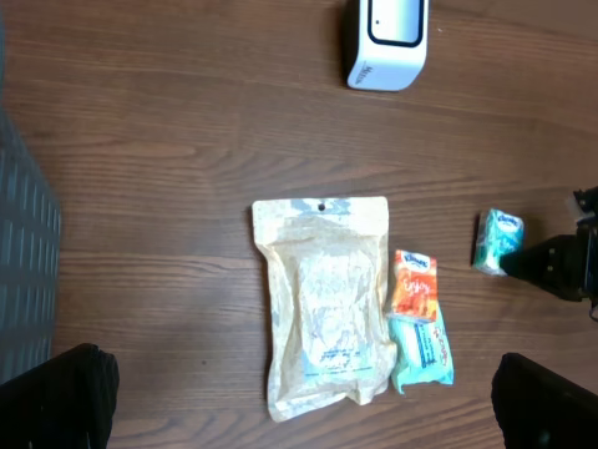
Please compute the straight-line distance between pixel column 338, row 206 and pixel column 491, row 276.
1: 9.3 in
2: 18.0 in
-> 1
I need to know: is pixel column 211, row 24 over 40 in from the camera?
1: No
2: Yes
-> 1
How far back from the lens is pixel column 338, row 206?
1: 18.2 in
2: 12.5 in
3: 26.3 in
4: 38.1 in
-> 1
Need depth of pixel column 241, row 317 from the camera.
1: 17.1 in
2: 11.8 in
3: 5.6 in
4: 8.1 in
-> 1
